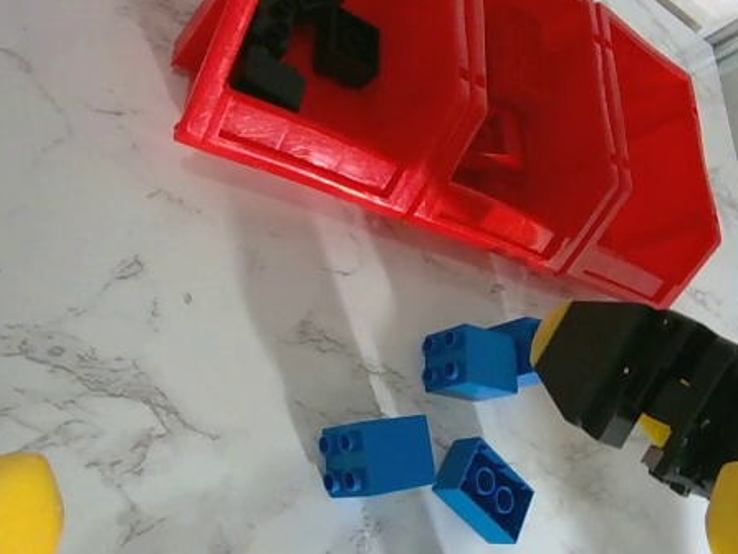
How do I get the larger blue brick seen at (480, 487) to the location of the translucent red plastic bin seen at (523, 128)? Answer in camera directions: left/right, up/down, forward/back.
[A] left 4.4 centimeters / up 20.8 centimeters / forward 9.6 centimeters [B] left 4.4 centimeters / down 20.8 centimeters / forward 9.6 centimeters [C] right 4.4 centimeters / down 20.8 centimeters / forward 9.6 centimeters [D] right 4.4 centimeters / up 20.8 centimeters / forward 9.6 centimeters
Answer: [D]
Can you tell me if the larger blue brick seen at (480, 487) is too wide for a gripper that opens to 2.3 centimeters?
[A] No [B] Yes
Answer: [B]
